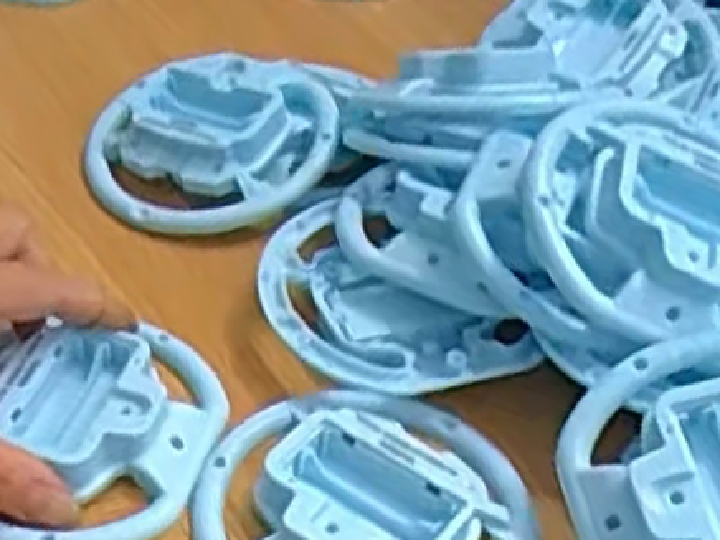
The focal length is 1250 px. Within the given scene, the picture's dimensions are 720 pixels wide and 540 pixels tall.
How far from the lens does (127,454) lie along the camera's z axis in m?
0.382

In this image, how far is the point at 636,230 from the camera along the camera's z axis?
403 millimetres

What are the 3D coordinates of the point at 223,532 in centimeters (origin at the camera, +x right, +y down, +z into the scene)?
(-4.2, 8.0, 37.8)

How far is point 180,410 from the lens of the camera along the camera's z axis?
0.401 m

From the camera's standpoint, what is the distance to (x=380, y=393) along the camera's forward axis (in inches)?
16.47

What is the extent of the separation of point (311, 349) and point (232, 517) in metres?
0.069

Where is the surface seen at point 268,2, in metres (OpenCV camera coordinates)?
(-0.047, -0.136, 0.638)

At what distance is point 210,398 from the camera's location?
1.350 feet

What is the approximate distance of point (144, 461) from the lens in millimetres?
384

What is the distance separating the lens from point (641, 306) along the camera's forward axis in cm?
39.9

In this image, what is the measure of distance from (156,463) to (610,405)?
140 mm

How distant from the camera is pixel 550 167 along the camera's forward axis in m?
0.417

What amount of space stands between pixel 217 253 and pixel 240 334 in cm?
4.1

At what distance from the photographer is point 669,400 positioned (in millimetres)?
368

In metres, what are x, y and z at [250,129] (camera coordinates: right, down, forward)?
(-0.043, -0.055, 0.490)
